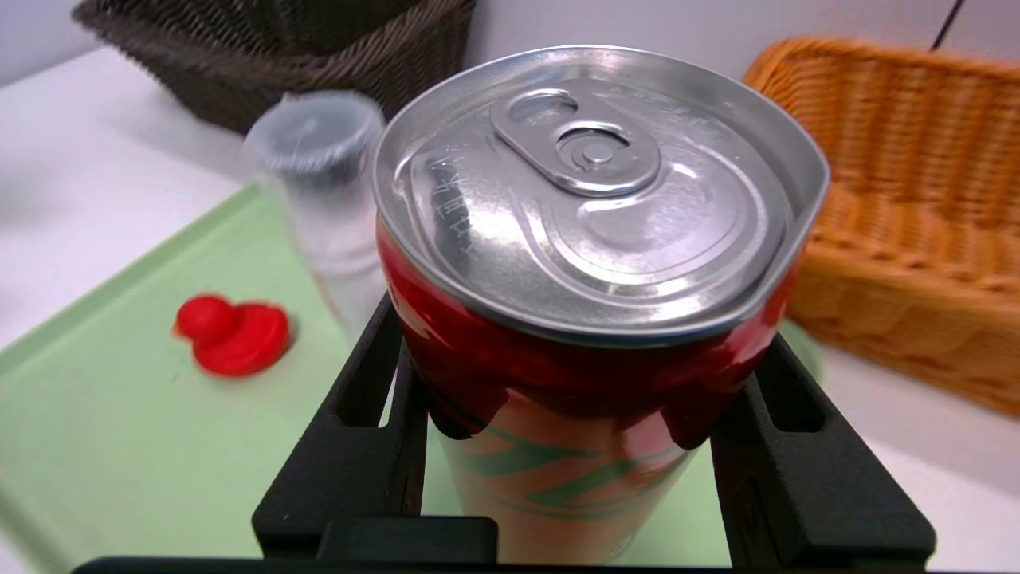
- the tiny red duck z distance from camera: 268 mm
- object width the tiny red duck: 37 mm
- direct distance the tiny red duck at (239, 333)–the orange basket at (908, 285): 300 mm
